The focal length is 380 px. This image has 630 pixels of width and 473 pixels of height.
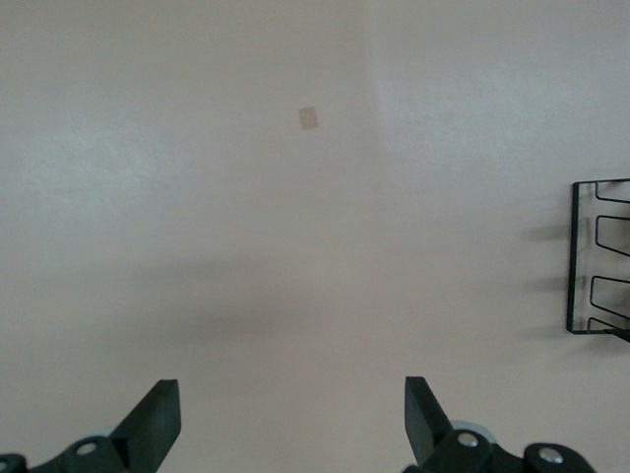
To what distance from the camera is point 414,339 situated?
0.586 m

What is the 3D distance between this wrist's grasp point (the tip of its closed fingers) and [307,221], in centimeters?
41.4

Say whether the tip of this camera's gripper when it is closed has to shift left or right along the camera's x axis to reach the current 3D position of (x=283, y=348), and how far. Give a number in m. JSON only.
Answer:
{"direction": "left", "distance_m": 0.045}

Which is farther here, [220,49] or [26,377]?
[26,377]

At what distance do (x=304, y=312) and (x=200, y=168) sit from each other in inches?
10.57

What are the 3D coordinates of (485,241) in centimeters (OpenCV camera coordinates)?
(24.7, 0.2, 56.0)

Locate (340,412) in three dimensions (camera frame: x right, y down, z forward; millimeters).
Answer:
(35, 275, 609)

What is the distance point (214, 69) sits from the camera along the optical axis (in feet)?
1.782

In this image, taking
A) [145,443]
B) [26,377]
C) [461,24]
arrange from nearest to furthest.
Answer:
1. [145,443]
2. [461,24]
3. [26,377]

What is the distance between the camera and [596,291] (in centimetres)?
56.2

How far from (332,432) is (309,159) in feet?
1.422

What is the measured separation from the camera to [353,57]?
53.2cm

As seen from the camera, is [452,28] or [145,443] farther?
[452,28]

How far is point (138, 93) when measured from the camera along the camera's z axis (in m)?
0.553

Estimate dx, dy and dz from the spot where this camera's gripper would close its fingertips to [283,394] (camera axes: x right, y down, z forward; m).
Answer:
(-0.046, 0.184, 0.445)

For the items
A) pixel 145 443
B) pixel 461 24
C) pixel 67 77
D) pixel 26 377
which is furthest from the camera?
pixel 26 377

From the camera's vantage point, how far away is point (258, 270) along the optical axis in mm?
583

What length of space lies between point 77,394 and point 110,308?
164 mm

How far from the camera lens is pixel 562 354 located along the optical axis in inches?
22.78

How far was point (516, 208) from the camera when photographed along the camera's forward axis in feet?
1.808

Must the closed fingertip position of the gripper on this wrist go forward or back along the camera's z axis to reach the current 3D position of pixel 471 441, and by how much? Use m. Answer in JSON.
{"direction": "back", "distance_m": 0.062}

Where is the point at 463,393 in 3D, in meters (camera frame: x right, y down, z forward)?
(0.228, 0.240, 0.595)

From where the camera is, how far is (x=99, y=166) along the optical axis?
0.571 metres

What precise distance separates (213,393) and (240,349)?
0.298 ft

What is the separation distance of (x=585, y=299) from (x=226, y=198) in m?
0.556

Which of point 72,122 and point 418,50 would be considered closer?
point 418,50

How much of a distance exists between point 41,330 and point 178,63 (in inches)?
18.75
